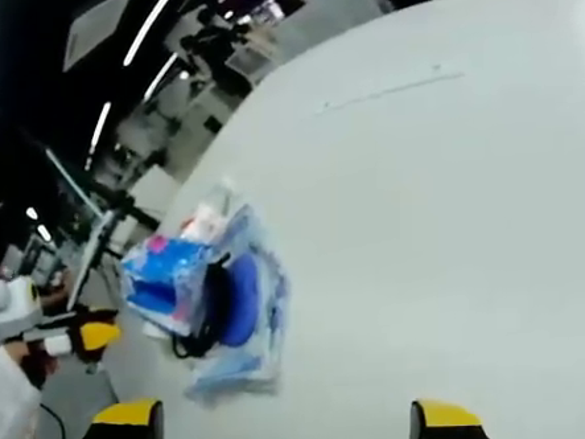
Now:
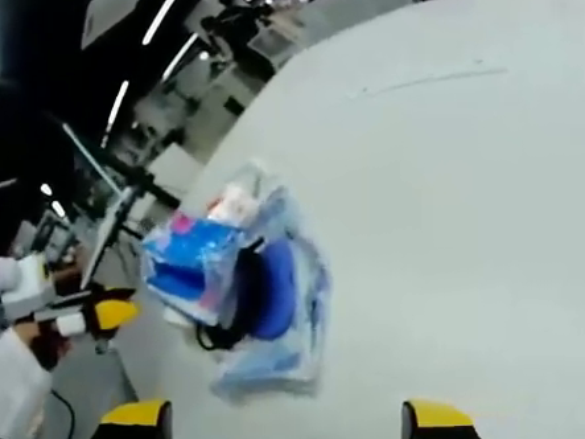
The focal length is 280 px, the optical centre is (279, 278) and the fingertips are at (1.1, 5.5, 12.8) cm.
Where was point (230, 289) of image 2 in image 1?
[199, 302]
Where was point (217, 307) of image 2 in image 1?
[188, 318]
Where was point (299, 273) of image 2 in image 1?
[261, 283]
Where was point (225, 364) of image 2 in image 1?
[197, 370]
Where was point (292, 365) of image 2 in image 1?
[255, 367]
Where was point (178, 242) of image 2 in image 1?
[154, 260]
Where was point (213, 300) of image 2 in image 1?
[184, 313]
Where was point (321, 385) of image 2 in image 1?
[281, 383]
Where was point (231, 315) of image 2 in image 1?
[200, 324]
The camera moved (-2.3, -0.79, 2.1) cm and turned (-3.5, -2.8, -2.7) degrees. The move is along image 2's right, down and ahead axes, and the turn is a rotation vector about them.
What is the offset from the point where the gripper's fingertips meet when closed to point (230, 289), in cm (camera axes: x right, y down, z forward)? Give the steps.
Same point in image 1: (199, 302)
Lens distortion: too large to triangulate
Depth ≈ 26.8 cm
Right of the camera = (x - centre x) * depth / focal length = (230 - 279) * 26.8 / 280 = -4.7 cm
Down from the camera = (y - centre y) * depth / focal length = (289 - 278) * 26.8 / 280 = 1.1 cm
From the fingertips = (right, down, depth) - fingertips = (-4.7, 1.1, 26.8) - (1.1, 5.5, 12.8) = (-5.8, -4.4, 14.0) cm
Between the fingers? no
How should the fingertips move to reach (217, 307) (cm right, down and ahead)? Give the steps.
Same point in image 1: (188, 318)
Lens distortion: too large to triangulate
Depth ≈ 26.8 cm
Right of the camera ≈ -6.1 cm
Down from the camera ≈ 2.8 cm
From the fingertips = (right, down, depth) - fingertips = (-6.1, 2.8, 26.8) - (1.1, 5.5, 12.8) = (-7.2, -2.7, 14.0) cm
Between the fingers? no
